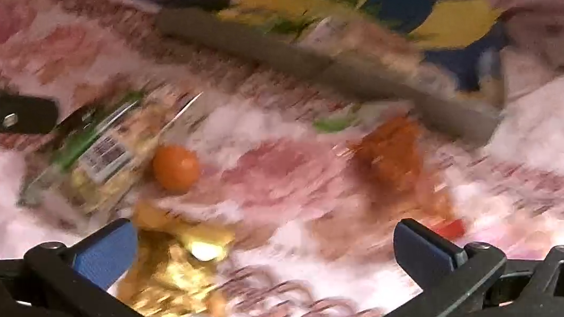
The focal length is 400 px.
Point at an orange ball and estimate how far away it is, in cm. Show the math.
Location: (176, 168)
Opposite edges: (152, 169), (200, 169)
Size in the image = 200 - 152 = 48 px
Actual size ≈ 3.3 cm
Depth = focal length * actual size / size in the image = 400 * 3.3 / 48 = 27.5 cm
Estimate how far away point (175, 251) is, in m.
0.220
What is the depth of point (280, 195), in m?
0.271
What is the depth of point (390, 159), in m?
0.273
